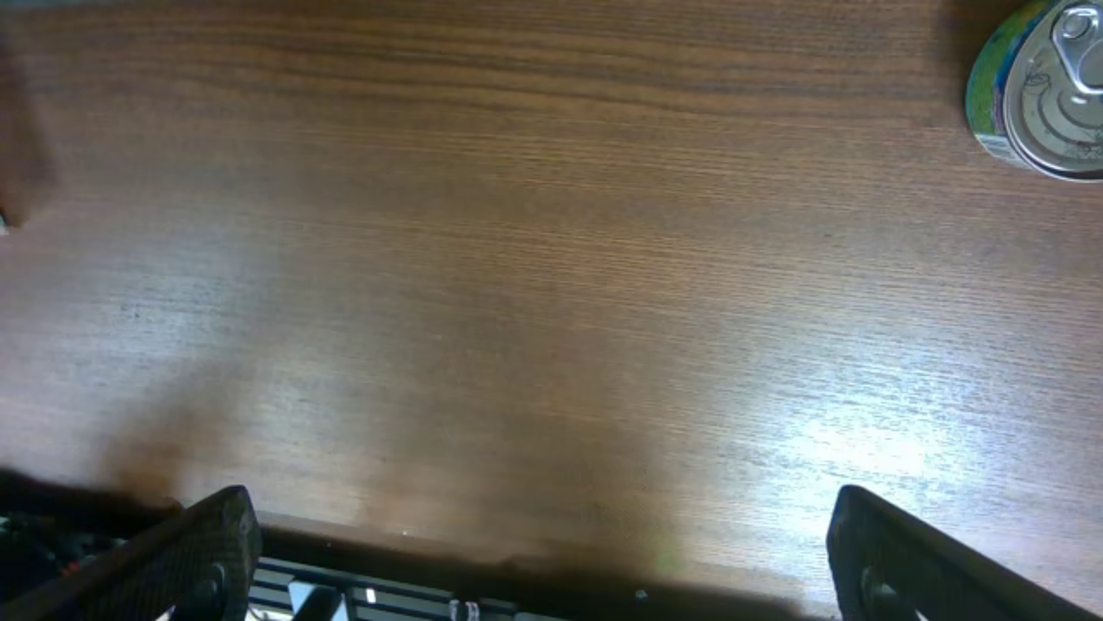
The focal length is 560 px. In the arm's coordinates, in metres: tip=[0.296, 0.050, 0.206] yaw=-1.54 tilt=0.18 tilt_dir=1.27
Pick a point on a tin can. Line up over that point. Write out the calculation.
Tin can: pixel (1036, 80)
Where the gripper would land: (618, 228)
Error right in the image ≈ 0.157 m
Error up in the image ≈ 0.072 m
Image right, in the arm's axes = (cos(yaw), sin(yaw)) = (cos(-1.54), sin(-1.54)) = (0.031, -1.000)
Image up, in the arm's axes = (-sin(yaw), cos(yaw)) = (1.000, 0.031)
Move = error right · image right + error up · image up = 0.157 · (0.031, -1.000) + 0.072 · (1.000, 0.031) = (0.077, -0.155) m
Target = tip + move = (0.296, 0.050) + (0.077, -0.155) = (0.373, -0.105) m
Length of the move = √(0.077² + (-0.155)²) = 0.173 m
Lined up before the move (within 0.02 m)? 0.173 ≥ 0.02, so no
